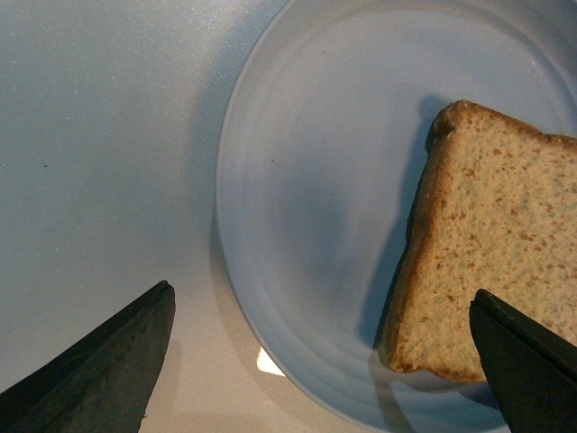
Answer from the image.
Operator: Work out whether the spot at pixel 342,405 or the spot at pixel 548,102 is the more distant one.
Robot: The more distant is the spot at pixel 548,102.
Operator: Is the spot at pixel 415,376 at less than 400 millimeters from the camera? Write 1 for yes and 0 for no.
Robot: 1
Operator: How far into the scene is the spot at pixel 221,202, counting from the camera?
Robot: Its depth is about 133 millimeters.
Operator: dist the spot at pixel 221,202 to the spot at pixel 441,355?
Robot: ~101 millimeters
Operator: Along the viewing direction, how far away is the spot at pixel 441,355?
Robot: The depth is 136 millimeters.
